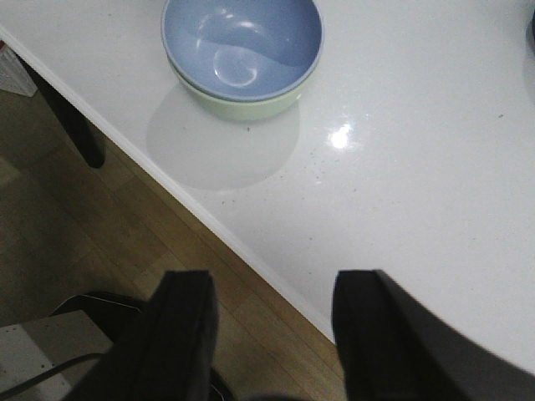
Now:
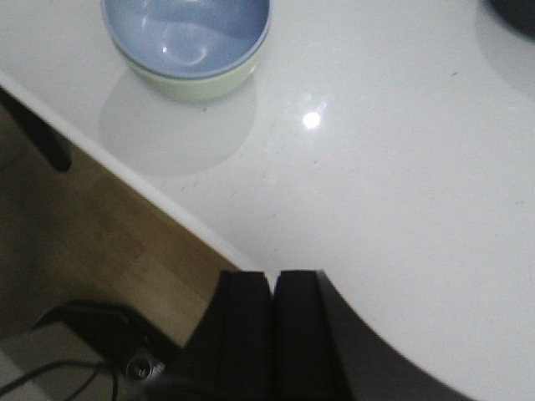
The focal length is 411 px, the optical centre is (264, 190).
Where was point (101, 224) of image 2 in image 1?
[128, 221]
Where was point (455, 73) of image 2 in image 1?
[498, 114]
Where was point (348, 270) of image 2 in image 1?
hidden
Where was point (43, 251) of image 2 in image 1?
[71, 241]
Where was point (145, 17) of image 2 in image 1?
[200, 38]
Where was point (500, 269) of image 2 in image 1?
out of view
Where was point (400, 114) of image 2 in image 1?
[441, 150]
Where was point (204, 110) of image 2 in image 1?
[248, 130]
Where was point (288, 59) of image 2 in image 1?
[334, 87]
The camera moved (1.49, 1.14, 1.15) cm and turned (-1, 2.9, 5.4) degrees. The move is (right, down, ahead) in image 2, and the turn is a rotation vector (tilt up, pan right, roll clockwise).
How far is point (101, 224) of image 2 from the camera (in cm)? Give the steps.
Match in image 1: (128, 221)
Lens distortion: small
With the camera's turn undone = (128, 221) rotated by (1, -2.9, -5.4) degrees = (108, 228)
Shift in x = 108 - 101 = 7 px, too small to triangulate
Depth ~ 115.1 cm
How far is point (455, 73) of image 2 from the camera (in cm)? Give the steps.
Match in image 1: (498, 114)
Lens distortion: small
With the camera's turn undone = (498, 114) rotated by (1, -2.9, -5.4) degrees = (464, 88)
Shift in y = 88 - 73 = 15 px
Pixels from centre = 88 - 190 = -102 px
Depth = (focal length * move down - pixels from centre * move ahead) / shift = (411 * 1.14 - (-102) * 1.15) / 15 = (468.54 - (-117.3)) / 15 = 585.84 / 15 = 39.1 cm
